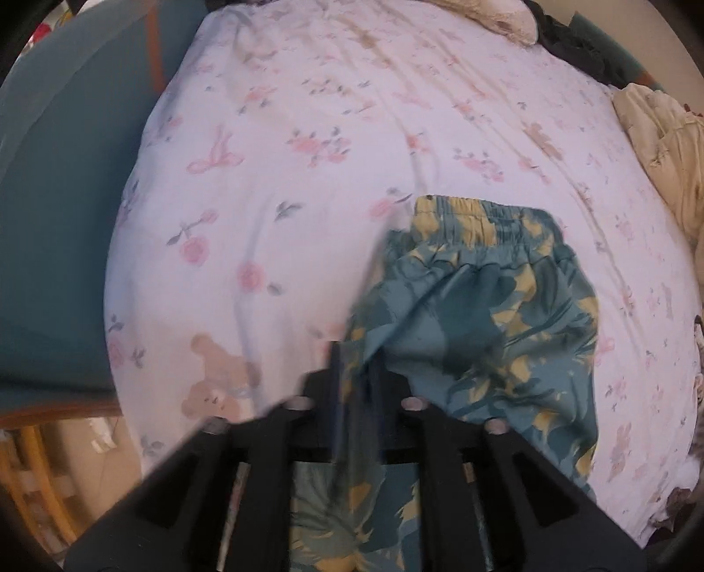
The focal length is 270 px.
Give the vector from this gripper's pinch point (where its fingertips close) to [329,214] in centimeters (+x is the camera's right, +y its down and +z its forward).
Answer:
(-1.4, -7.5, 2.6)

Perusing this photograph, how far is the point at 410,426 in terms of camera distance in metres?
0.068

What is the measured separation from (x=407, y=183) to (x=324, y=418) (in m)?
0.151

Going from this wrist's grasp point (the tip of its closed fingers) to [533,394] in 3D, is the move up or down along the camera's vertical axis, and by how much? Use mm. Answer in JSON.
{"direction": "down", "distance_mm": 23}

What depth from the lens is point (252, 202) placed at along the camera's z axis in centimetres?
15.0

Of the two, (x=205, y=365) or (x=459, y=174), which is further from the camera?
(x=459, y=174)

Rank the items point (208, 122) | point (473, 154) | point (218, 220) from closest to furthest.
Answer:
point (218, 220)
point (208, 122)
point (473, 154)

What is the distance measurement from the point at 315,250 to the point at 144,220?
0.370 feet

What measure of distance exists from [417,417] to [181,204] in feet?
0.544

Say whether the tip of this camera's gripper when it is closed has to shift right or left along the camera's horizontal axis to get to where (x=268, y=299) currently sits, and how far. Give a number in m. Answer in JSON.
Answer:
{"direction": "left", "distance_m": 0.045}

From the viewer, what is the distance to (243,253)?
14.0 centimetres

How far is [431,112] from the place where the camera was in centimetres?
20.5

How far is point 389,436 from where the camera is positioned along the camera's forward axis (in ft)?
0.215

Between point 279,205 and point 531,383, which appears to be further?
point 279,205

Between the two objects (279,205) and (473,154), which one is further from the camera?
(473,154)

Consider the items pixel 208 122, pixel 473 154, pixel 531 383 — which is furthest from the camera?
pixel 473 154

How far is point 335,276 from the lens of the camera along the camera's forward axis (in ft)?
0.485

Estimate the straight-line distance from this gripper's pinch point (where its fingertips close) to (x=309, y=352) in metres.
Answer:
0.024

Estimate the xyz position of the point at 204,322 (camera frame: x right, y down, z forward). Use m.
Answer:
(-0.079, 0.021, 0.127)

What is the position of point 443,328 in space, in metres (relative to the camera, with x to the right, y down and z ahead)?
(0.043, 0.022, 0.124)

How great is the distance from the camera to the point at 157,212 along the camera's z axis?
13.2cm

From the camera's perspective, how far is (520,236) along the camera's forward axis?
0.144m

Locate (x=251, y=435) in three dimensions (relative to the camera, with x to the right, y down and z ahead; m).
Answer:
(-0.029, 0.044, 0.064)

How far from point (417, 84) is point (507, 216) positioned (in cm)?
18.6

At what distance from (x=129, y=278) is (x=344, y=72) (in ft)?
0.858

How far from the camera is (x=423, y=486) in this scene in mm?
46
